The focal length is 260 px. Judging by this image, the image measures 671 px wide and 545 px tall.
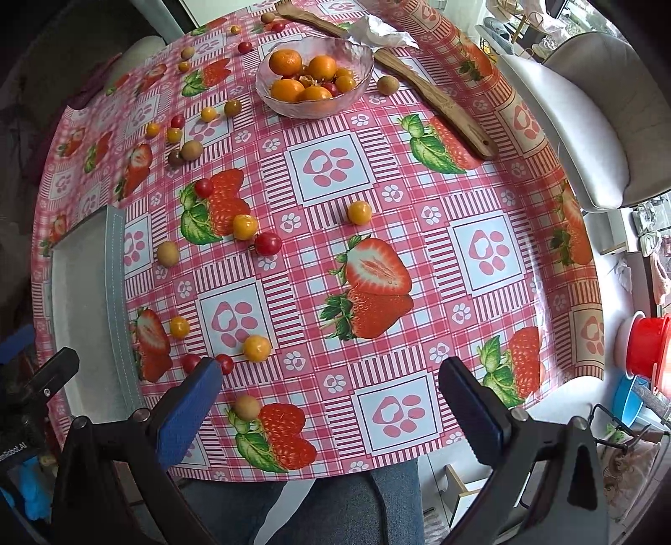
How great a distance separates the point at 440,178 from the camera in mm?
222

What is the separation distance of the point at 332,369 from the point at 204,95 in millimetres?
391

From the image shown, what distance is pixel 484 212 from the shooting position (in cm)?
21.6

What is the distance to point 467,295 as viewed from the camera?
0.700 feet

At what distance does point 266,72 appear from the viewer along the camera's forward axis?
212mm

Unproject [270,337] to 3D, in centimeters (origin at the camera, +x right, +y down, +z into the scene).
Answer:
(-5.4, 4.7, 22.9)

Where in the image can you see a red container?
(647, 348)

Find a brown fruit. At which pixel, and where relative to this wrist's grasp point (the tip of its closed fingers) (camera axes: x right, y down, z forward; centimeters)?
(246, 406), offset (-7.5, 7.2, 7.7)

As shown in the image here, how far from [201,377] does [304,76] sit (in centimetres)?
30.1

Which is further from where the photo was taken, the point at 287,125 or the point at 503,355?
the point at 287,125

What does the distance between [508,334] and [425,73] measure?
0.325m

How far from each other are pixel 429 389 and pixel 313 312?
12.8 centimetres

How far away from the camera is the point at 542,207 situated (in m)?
0.200

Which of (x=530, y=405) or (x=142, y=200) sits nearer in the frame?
(x=530, y=405)

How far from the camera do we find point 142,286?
248 millimetres

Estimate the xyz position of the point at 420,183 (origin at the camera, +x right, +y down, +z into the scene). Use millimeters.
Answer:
(87, -98, 224)

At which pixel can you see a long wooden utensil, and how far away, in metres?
(436, 105), 0.218 metres

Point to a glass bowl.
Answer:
(360,75)

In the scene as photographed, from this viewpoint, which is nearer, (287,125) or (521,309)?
(521,309)

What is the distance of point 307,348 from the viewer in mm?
225

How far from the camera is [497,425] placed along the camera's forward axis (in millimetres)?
58
